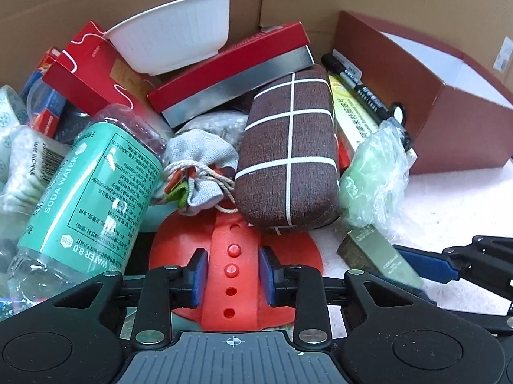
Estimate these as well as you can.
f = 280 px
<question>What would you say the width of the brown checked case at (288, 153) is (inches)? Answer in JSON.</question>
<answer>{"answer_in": 2.4}</answer>
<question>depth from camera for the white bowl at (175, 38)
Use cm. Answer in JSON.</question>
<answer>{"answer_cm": 18.0}</answer>
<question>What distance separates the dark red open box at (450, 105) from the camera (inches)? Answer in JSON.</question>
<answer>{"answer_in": 6.7}</answer>
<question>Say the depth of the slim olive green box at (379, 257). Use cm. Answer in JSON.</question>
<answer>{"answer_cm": 15.5}</answer>
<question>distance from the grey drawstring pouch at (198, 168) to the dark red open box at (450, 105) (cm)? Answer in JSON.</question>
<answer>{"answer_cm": 21.3}</answer>
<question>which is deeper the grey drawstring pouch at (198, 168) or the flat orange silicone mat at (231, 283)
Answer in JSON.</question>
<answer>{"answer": "grey drawstring pouch"}</answer>
